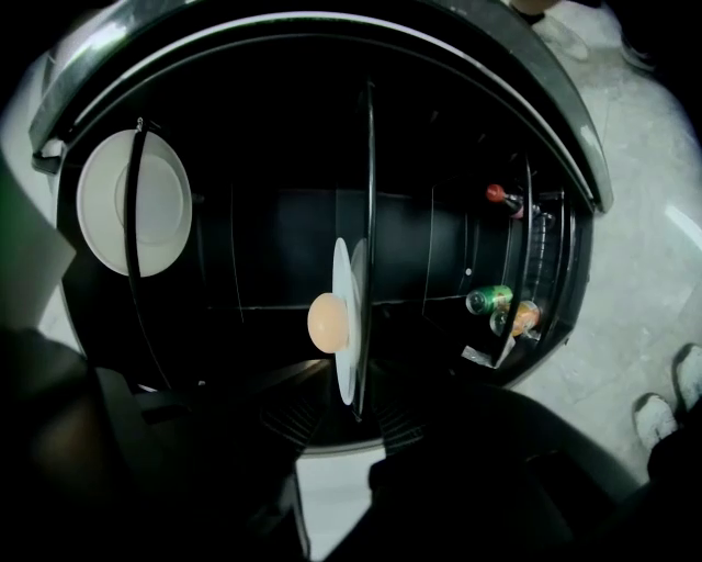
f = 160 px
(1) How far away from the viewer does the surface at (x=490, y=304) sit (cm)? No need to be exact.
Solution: The camera is 35cm from the surface at (x=490, y=304).
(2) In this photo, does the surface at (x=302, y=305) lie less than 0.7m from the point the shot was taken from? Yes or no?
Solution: Yes
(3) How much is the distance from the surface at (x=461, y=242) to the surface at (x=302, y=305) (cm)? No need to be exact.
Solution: They're about 51cm apart.
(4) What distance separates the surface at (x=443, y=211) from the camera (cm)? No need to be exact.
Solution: Looks like 42cm.
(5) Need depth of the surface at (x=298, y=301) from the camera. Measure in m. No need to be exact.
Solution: 0.42m, roughly.
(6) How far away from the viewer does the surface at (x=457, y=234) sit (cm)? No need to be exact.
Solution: I'd say 44cm.
